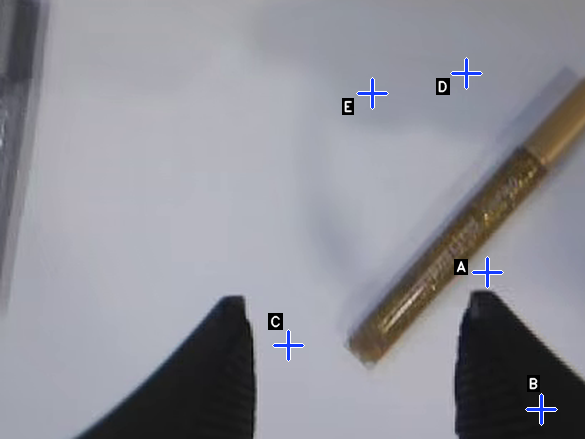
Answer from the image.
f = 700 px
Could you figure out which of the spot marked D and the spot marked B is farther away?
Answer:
spot marked D
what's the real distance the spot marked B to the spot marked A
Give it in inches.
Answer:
7.1
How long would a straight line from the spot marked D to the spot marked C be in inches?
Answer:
4.9
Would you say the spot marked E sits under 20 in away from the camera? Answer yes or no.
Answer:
yes
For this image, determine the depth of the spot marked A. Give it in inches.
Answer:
10.1
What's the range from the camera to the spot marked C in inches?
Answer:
11.0
